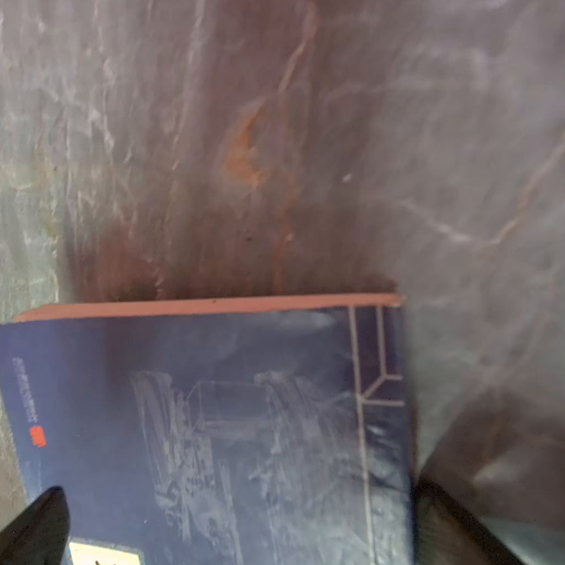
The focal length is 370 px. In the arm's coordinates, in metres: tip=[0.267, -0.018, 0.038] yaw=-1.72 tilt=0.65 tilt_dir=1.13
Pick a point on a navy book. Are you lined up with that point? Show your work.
Navy book: pixel (214, 424)
Where the gripper would land if it went straight down: (249, 490)
Gap right in the image ≈ -0.010 m
Gap up in the image ≈ 0.016 m
Image right, in the arm's axes = (cos(yaw), sin(yaw)) = (cos(-1.72), sin(-1.72)) = (-0.149, -0.989)
Image up, in the arm's axes = (-sin(yaw), cos(yaw)) = (0.989, -0.149)
Move = gap right × image right + gap up × image up = -0.010 × (-0.149, -0.989) + 0.016 × (0.989, -0.149) = (0.017, 0.008) m
New position = tip + move = (0.267, -0.018) + (0.017, 0.008) = (0.284, -0.010) m
Length of the move = √(0.017² + 0.008²) = 0.019 m
Lined up (within 0.02 m)? 0.019 < 0.02, so yes
